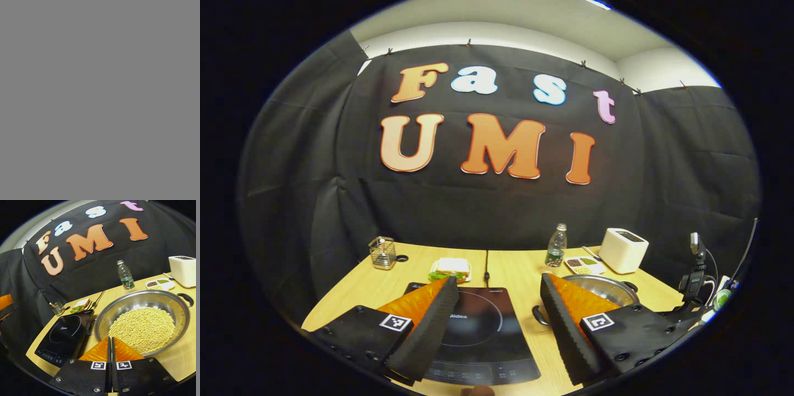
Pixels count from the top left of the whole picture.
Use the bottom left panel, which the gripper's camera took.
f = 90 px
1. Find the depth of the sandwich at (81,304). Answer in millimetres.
Around 527 millimetres.
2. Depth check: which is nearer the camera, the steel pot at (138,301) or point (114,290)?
the steel pot at (138,301)
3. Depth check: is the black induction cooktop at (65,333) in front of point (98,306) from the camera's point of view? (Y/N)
Y
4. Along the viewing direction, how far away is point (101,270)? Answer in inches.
Roughly 27.3 inches.
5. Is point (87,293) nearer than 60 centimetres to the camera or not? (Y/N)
N
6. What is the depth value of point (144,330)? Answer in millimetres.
About 202 millimetres from the camera.
